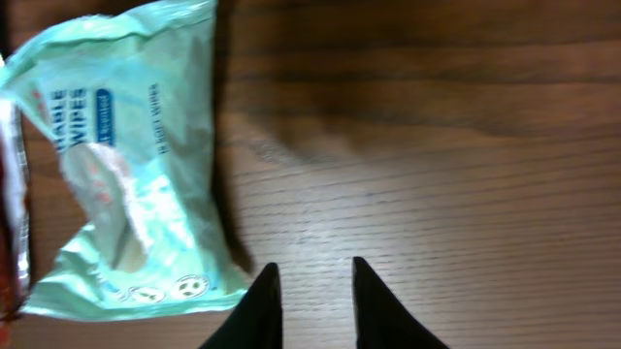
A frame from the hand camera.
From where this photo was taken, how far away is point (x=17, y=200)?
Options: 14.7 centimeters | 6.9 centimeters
14.7 centimeters
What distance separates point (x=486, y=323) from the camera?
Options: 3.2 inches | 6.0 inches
6.0 inches
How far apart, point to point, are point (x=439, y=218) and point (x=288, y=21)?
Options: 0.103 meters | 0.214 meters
0.103 meters
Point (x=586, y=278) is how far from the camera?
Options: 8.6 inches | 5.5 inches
5.5 inches
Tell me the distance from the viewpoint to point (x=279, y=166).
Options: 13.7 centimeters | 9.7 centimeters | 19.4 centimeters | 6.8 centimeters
13.7 centimeters
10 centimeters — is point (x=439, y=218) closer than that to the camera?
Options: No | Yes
No
